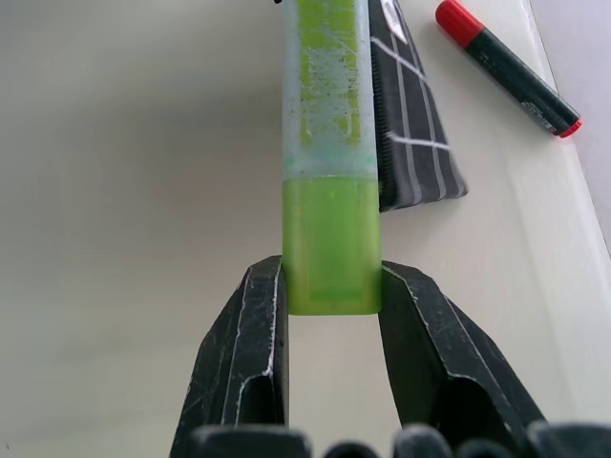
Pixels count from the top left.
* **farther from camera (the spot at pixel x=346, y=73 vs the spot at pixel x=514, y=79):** the spot at pixel x=514, y=79
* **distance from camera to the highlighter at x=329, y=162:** 92 mm
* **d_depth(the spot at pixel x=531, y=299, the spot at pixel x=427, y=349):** 177 mm
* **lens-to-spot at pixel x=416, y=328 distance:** 67 mm
